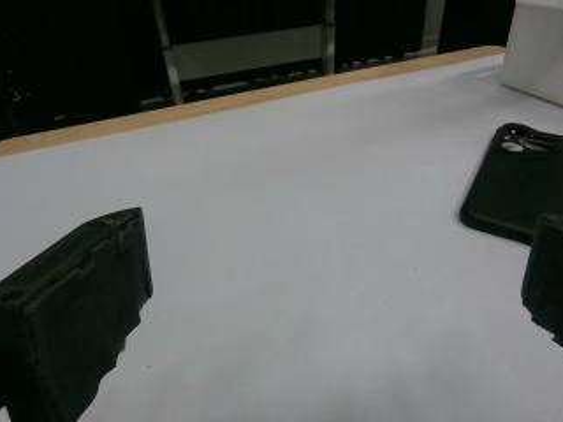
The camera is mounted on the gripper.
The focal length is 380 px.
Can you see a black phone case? Yes
